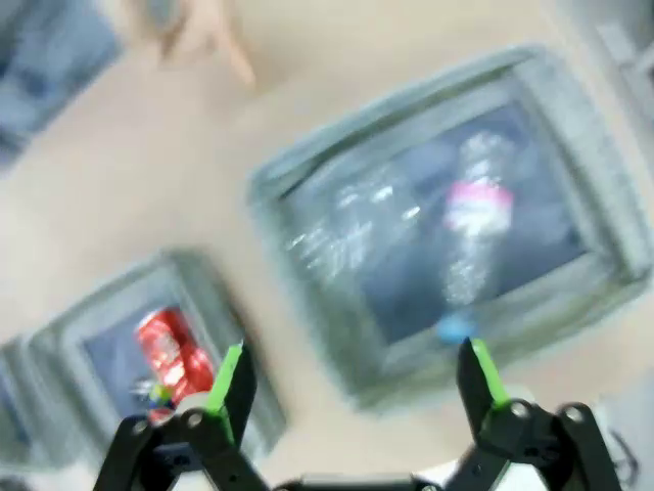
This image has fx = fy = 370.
Checking: how far is point (62, 172) from my camera right now? (Unit: centimeters) Digits only. 41.0
Identify whichever of point (132, 354) and point (368, 398) lies farther from the camera. point (132, 354)
Say the depth of point (326, 191). (Unit: centimeters) Digits only. 33.6
Which is closer to where the photo was taken from, point (568, 221) or point (61, 58)? point (568, 221)
How much is the distance from point (62, 172) to point (61, 58)? (Unit: centimeters) Digits only. 16.6
what's the real distance point (132, 354) to point (368, 398)
(Unit: centimeters) Digits only. 29.0
Could you tell me how far apart point (326, 191) and point (568, 221) really are? (Unit: centimeters) Digits only. 22.7
Distance of point (147, 209) from the lens? (Unit: centimeters) Digits only. 38.4
